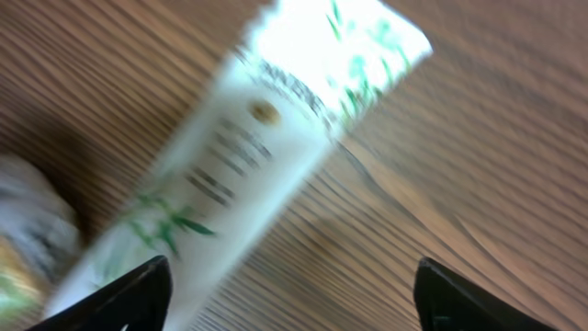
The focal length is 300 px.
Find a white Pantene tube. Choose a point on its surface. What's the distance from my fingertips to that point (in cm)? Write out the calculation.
Where the fingertips would meet: pixel (290, 273), depth ≈ 9.5 cm
White Pantene tube: pixel (329, 51), depth ≈ 14.9 cm
Forward = object depth - fingertip depth = 14.9 - 9.5 = 5.4 cm
Right of the fingertips ≈ 1.9 cm
Down from the fingertips ≈ -9.2 cm
Total distance = √(forward² + right² + down²) = √(5.4² + 1.9² + (-9.2)²) = 10.8 cm
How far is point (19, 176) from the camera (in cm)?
12.4
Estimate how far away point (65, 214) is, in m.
0.13
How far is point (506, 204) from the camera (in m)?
0.16
